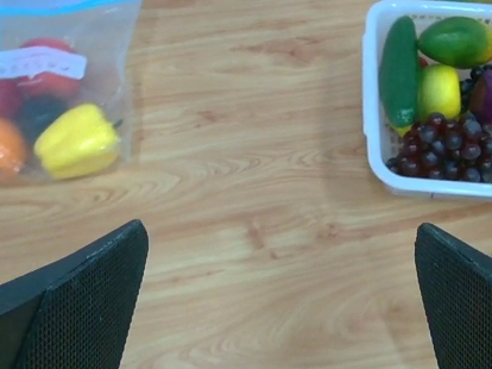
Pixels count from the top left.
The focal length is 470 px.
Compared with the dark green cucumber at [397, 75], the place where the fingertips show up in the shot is lower.
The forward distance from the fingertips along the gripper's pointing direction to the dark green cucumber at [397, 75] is 33 cm.
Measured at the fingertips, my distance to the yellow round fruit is 44 cm.
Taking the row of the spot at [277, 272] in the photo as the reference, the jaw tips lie above it.
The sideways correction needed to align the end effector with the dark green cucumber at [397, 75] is 13 cm to the right.
